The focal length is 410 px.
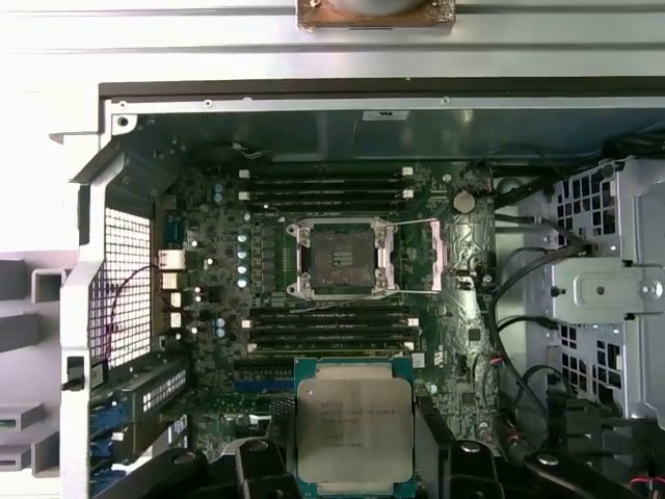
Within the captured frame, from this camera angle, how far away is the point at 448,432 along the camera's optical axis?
123 millimetres

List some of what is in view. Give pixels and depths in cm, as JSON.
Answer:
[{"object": "cpu", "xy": [353, 426], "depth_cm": 15.1}, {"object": "drive cage", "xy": [613, 292], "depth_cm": 30.1}, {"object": "motherboard", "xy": [209, 208], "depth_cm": 38.5}]

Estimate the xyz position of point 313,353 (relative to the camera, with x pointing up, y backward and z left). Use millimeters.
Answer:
(-92, -379, 16)

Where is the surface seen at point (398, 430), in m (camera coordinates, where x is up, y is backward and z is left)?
(-0.065, -0.151, -0.025)

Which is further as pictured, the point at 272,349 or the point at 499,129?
the point at 272,349

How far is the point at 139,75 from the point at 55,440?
0.36m

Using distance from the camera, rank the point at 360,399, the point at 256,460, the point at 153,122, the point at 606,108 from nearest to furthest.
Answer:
the point at 256,460 → the point at 360,399 → the point at 606,108 → the point at 153,122

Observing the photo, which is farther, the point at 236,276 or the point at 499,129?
the point at 236,276

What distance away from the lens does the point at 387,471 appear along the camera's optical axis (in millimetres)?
151

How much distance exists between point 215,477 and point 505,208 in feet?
1.23

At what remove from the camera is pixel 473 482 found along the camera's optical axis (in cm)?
9.3

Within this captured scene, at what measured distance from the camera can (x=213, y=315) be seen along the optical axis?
0.38m

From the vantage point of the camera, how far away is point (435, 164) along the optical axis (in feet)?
1.27

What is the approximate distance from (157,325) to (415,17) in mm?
381

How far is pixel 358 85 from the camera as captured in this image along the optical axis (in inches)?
9.34

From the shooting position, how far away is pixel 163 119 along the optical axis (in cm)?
24.9

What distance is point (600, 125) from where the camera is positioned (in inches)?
11.08

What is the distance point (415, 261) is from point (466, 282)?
0.05 meters
